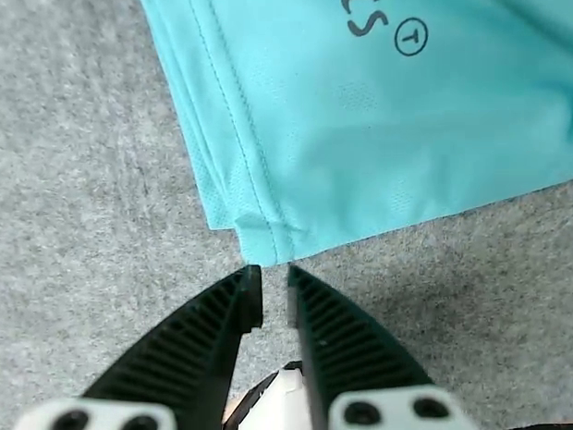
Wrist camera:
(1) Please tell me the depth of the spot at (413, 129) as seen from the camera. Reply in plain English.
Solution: Around 15.8 centimetres.
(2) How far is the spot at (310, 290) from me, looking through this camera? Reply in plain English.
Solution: Maybe 11.6 centimetres.
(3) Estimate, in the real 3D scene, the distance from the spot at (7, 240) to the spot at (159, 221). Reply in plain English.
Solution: The distance is about 6.8 centimetres.
